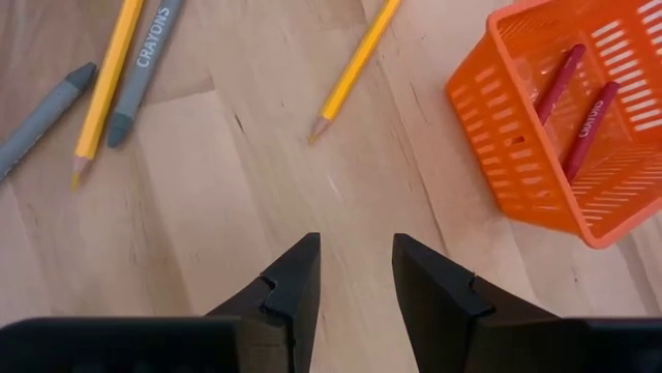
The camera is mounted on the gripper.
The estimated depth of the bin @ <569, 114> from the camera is 22.3 cm.
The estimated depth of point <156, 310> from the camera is 14.7 cm.
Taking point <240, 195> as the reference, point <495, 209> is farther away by 3.7 cm.
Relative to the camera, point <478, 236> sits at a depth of 19.4 cm.
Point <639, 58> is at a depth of 21.4 cm.
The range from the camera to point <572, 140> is 22.1 cm.
